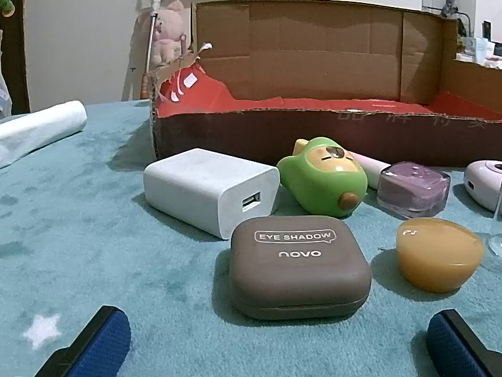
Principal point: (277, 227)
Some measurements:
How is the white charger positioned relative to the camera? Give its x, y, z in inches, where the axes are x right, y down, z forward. (-1.1, -0.3, 6.1)
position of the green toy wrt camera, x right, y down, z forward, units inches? (0.9, -0.5, 6.7)
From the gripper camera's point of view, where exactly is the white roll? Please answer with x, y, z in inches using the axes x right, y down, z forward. (-9.4, -2.5, 10.4)
